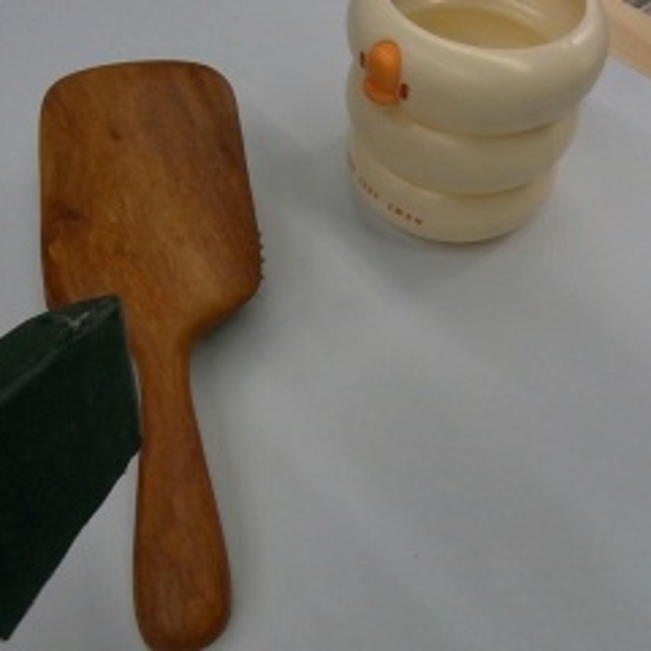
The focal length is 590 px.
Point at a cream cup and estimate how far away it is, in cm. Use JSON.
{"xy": [486, 66], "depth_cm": 20.4}
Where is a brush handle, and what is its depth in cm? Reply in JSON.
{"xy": [180, 541], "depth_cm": 18.7}
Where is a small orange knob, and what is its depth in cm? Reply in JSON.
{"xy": [383, 88], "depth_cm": 21.7}
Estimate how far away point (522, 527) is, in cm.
21.8
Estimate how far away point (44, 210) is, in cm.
23.2
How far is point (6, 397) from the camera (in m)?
0.061
